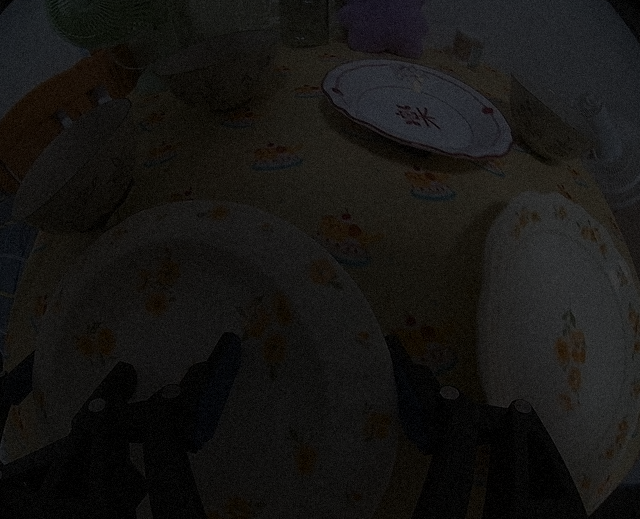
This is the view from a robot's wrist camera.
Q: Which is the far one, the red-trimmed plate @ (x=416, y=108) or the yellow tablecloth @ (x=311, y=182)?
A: red-trimmed plate
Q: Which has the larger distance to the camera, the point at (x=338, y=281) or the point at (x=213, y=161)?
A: point at (x=213, y=161)
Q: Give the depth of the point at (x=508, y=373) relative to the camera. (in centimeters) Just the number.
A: 10.7
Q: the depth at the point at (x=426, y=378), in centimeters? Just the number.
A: 8.2
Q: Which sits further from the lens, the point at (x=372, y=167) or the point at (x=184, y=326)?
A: point at (x=372, y=167)
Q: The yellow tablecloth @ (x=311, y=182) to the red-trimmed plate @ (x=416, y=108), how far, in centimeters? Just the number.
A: 14.8
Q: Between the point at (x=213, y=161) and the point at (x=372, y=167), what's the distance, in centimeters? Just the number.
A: 12.4
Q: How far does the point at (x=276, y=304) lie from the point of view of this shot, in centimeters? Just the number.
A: 11.4
